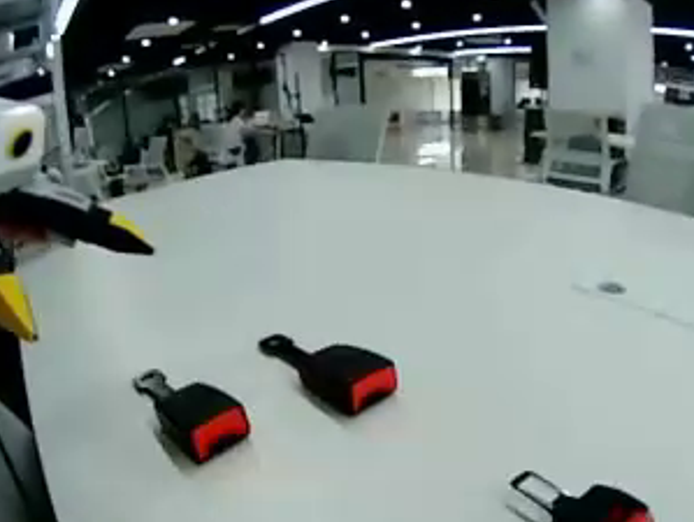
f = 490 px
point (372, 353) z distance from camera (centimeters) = 38
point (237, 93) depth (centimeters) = 647
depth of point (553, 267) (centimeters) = 62
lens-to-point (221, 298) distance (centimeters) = 60
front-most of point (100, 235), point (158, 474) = point (158, 474)
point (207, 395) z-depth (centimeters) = 34
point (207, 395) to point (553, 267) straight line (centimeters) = 48
